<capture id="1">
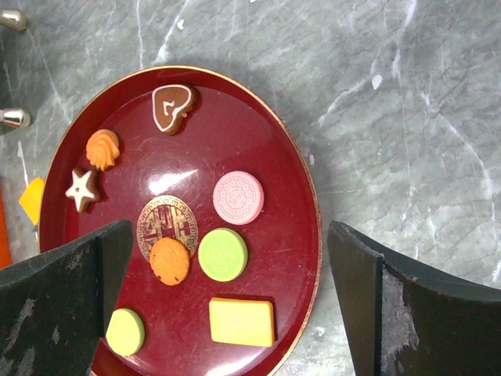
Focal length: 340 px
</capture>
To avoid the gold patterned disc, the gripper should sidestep right.
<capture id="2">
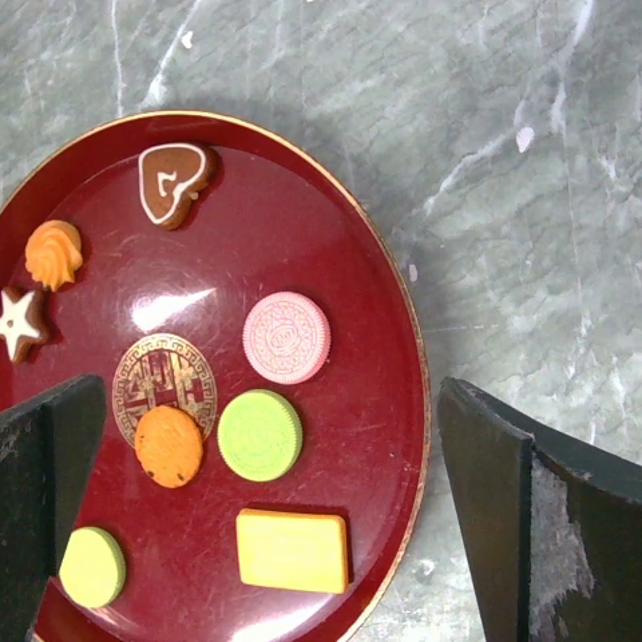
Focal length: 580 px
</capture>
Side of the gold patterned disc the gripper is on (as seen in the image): right
